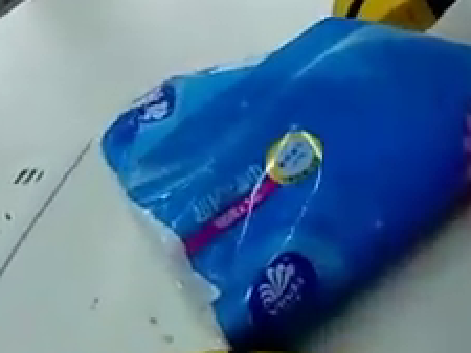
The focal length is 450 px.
- Centring the blue plastic-wrapped package horizontally in the frame: does it need to travel right or left?
- left
- Is the blue plastic-wrapped package narrow enough to go between the gripper's fingers at their full opening of 6 in?
- yes
